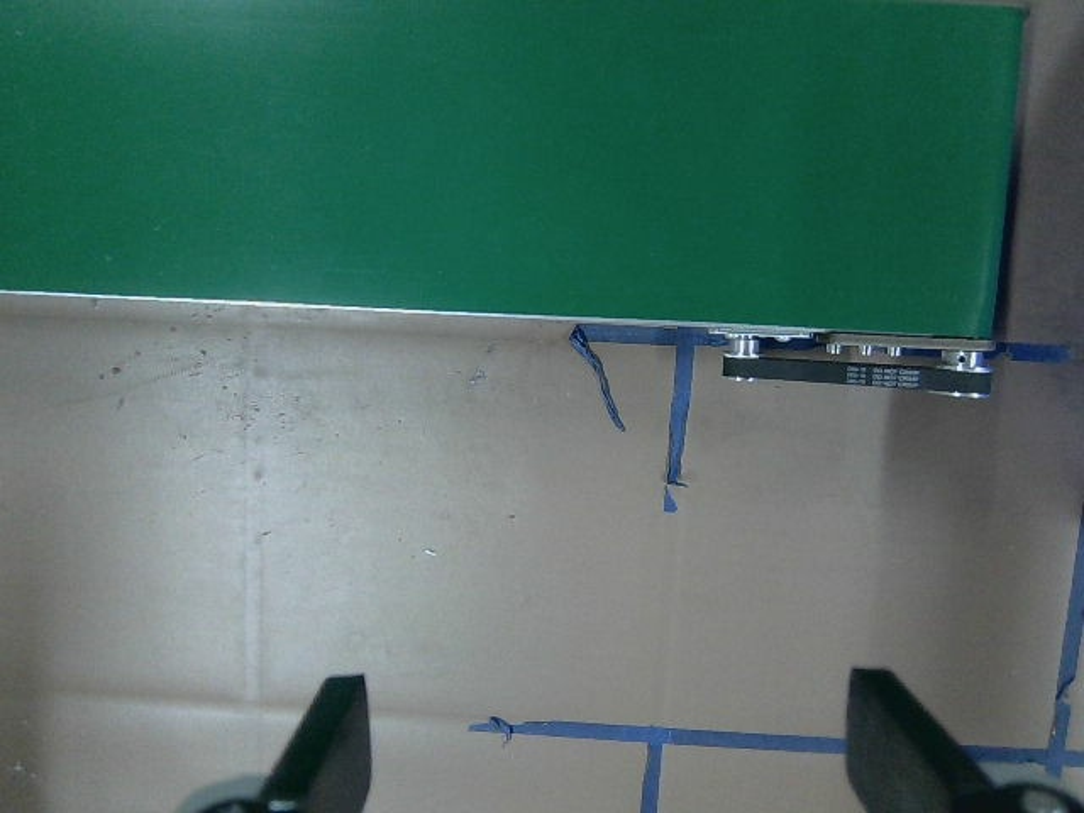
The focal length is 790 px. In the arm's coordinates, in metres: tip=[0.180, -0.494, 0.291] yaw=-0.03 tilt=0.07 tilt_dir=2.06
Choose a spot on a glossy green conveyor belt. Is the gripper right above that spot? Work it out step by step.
Glossy green conveyor belt: at (732, 161)
Spot straight below the gripper: (585, 478)
Offset right in the image ≈ 0.071 m
Offset up in the image ≈ 0.159 m
Image right, in the arm's axes = (cos(yaw), sin(yaw)) = (cos(-0.03), sin(-0.03)) = (1.000, -0.030)
Image up, in the arm's axes = (-sin(yaw), cos(yaw)) = (0.030, 1.000)
Move = offset right · image right + offset up · image up = 0.071 · (1.000, -0.030) + 0.159 · (0.030, 1.000) = (0.076, 0.157) m
New position = tip + move = (0.180, -0.494) + (0.076, 0.157) = (0.256, -0.337) m
Distance to move = √(0.076² + 0.157²) = 0.174 m
Lined up (within 0.02 m)? 0.174 ≥ 0.02, so no
